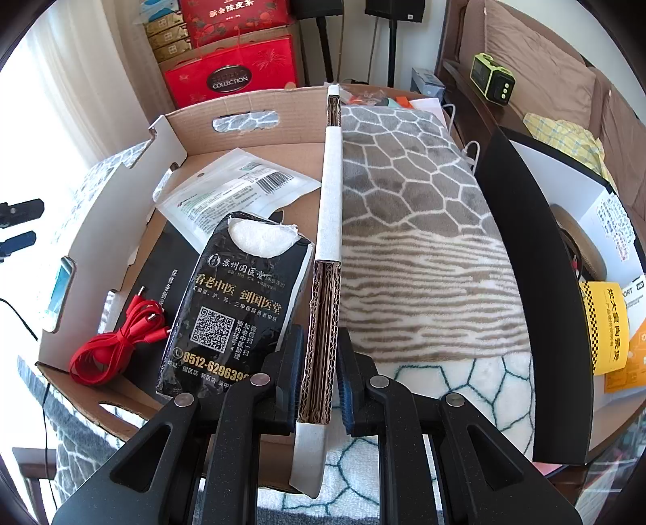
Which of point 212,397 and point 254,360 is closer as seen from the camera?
point 212,397

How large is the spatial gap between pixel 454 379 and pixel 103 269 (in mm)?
252

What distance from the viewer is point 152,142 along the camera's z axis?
0.176 m

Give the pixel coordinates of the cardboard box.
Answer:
(250, 120)

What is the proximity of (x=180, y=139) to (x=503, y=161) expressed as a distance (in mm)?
345

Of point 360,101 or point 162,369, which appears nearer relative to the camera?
point 162,369

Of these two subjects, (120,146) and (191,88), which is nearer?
(120,146)

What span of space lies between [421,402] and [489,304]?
0.338 feet

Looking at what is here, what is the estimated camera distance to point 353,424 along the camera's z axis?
0.065m

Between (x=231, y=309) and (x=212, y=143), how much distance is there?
0.199 meters

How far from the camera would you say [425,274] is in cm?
15.0

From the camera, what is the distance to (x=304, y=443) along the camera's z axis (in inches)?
2.52

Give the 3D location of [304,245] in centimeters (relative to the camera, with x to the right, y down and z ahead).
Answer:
(-0.7, -1.2, 12.9)

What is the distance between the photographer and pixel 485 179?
240mm

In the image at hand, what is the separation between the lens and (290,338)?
103 mm

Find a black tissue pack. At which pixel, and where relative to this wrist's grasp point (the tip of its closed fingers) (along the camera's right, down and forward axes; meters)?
[238, 299], offset (-0.037, -0.023, -0.020)

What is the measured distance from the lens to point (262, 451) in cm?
10.2

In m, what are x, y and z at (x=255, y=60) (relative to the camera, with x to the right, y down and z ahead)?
(-0.142, -0.478, 0.412)

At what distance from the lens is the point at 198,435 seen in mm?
60
